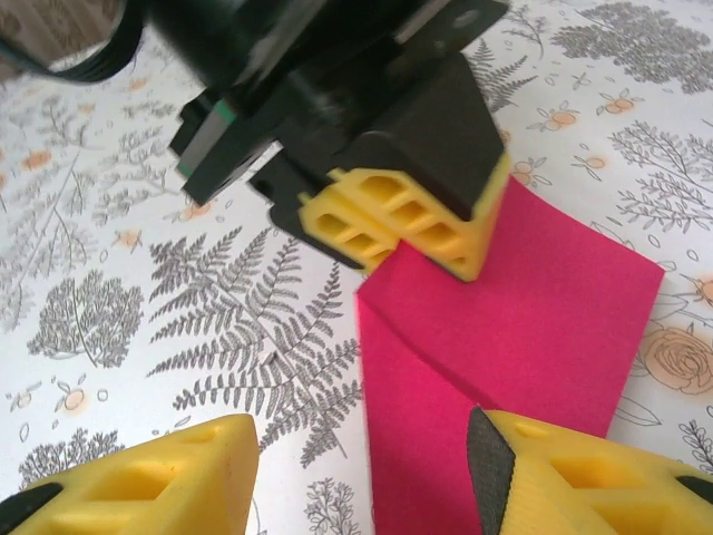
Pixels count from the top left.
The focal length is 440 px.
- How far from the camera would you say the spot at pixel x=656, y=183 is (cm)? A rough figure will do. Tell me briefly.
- The depth of the spot at pixel x=656, y=183 is 22 cm.
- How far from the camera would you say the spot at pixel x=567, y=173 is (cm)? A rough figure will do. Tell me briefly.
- The depth of the spot at pixel x=567, y=173 is 23 cm.
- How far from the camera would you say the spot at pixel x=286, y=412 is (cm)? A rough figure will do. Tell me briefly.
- The depth of the spot at pixel x=286, y=412 is 18 cm.
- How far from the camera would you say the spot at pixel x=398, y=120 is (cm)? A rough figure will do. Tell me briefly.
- The depth of the spot at pixel x=398, y=120 is 10 cm.
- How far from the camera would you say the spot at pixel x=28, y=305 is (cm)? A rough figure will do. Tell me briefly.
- The depth of the spot at pixel x=28, y=305 is 23 cm.
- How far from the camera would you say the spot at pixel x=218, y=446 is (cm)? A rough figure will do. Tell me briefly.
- The depth of the spot at pixel x=218, y=446 is 7 cm.
